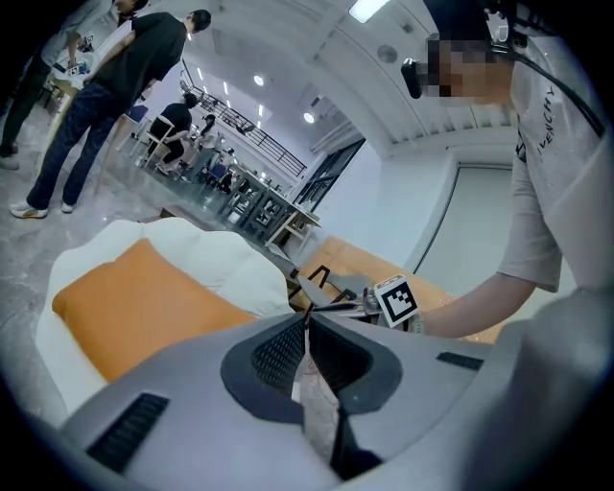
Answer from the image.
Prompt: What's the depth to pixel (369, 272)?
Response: 126.1 centimeters.

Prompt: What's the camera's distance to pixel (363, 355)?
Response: 6.3 centimeters.

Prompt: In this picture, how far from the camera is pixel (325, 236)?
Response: 231.6 centimeters.

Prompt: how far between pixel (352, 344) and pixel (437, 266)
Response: 149.2 centimeters.

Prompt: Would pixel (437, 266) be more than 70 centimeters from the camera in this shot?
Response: Yes.

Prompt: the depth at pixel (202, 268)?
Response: 46.8 centimeters.

